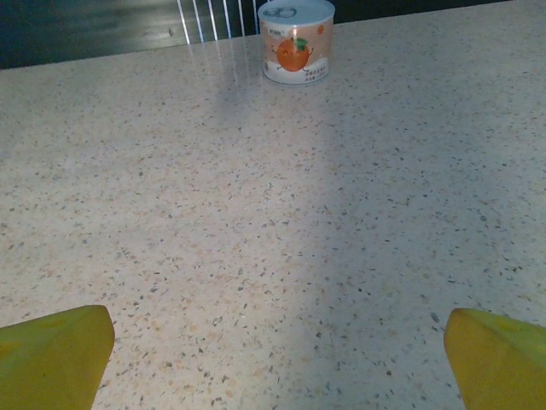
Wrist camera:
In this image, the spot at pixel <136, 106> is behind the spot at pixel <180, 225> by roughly 10.8 centimetres.
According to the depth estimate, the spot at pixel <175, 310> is 19.2 centimetres from the camera.
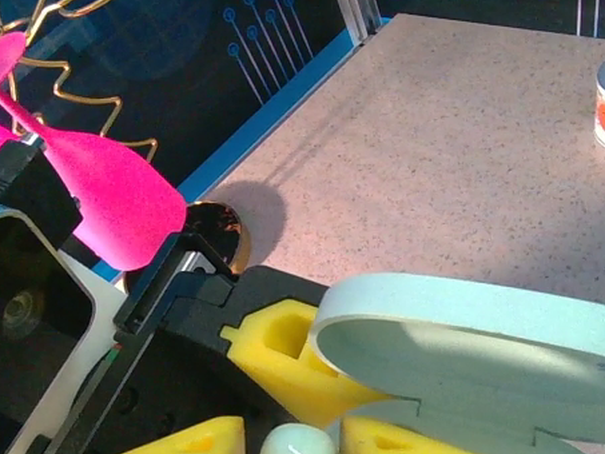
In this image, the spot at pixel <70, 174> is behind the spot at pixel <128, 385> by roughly 23.7 centimetres.
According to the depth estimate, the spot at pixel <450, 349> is 9.1 centimetres from the camera.
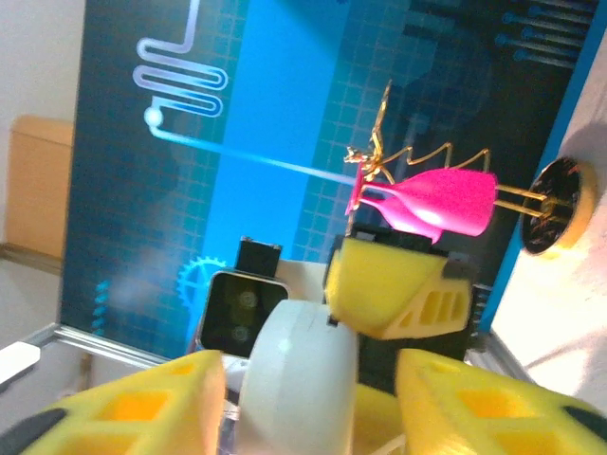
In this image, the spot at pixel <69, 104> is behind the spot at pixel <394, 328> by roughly 107.7 centimetres.
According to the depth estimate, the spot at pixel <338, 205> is 75.5 centimetres from the camera.
